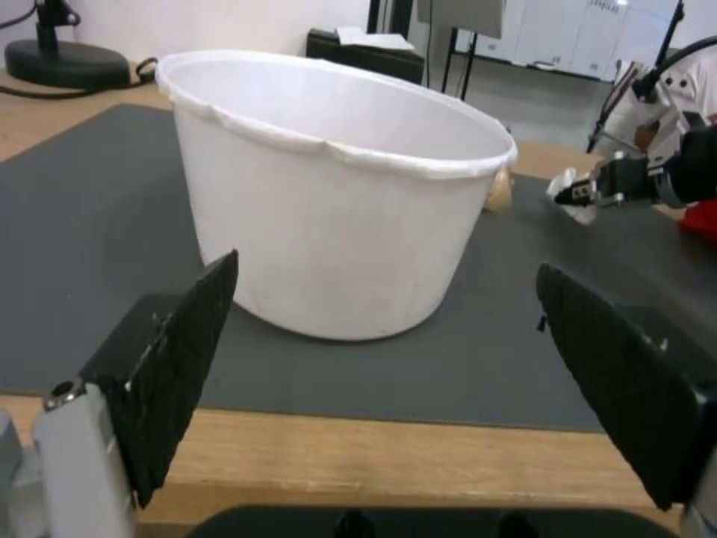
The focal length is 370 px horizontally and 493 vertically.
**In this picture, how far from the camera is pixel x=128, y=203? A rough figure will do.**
Roughly 29 centimetres from the viewpoint.

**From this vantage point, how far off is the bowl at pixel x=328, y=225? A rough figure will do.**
It's about 17 centimetres away.

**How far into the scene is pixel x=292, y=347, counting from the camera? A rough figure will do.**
21 centimetres, roughly.

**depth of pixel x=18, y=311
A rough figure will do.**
Roughly 19 centimetres from the viewpoint.

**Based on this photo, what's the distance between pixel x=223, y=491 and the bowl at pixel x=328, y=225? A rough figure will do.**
I'd say 10 centimetres.

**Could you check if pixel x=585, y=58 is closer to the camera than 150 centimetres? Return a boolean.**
false

